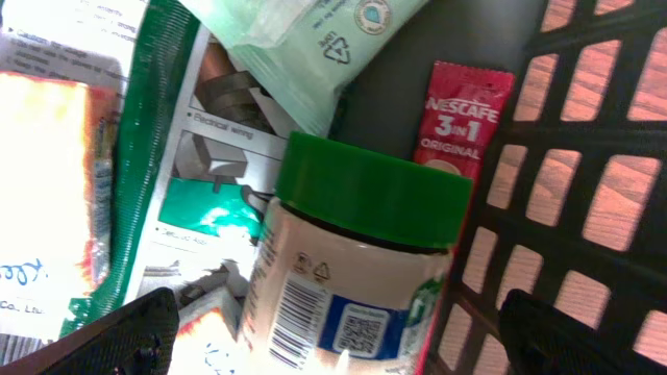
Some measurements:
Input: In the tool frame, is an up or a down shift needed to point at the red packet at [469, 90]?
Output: up
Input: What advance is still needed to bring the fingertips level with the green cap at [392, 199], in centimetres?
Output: 1.1 centimetres
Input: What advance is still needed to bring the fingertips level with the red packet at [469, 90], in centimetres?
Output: 8.0 centimetres
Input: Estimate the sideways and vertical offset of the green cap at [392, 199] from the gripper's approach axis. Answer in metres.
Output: right 0.016 metres, up 0.029 metres
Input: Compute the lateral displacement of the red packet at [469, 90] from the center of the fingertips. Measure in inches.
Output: right 2.3 inches
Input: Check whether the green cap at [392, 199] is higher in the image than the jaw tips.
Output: yes
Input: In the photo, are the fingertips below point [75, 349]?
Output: no
